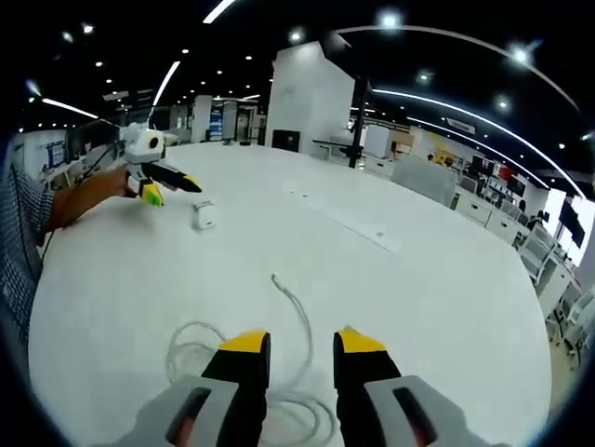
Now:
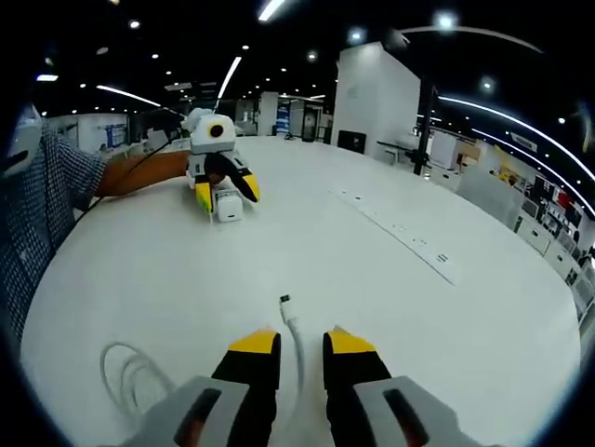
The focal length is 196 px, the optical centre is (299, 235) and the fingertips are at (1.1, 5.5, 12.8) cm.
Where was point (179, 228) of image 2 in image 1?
[140, 244]
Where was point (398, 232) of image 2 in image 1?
[346, 221]
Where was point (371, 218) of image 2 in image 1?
[319, 211]
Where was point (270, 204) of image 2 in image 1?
[222, 210]
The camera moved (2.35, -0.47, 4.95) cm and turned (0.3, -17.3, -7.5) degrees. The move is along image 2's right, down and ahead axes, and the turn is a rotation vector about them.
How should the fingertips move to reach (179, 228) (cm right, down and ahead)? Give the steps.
Same point in image 1: (140, 244)
Lens distortion: too large to triangulate
Estimated depth ≈ 23.8 cm
Right of the camera ≈ -16.8 cm
Down from the camera ≈ -0.9 cm
From the fingertips = (right, down, depth) - fingertips = (-16.8, -0.9, 23.8) - (1.1, 5.5, 12.8) = (-17.9, -6.4, 11.0) cm
Is that point where the fingertips would close? no
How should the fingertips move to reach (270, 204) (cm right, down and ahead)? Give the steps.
Same point in image 1: (222, 210)
Lens distortion: too large to triangulate
Estimated depth ≈ 32.5 cm
Right of the camera ≈ -5.0 cm
Down from the camera ≈ -5.2 cm
From the fingertips = (right, down, depth) - fingertips = (-5.0, -5.2, 32.5) - (1.1, 5.5, 12.8) = (-6.1, -10.7, 19.7) cm
Is that point where the fingertips would close? no
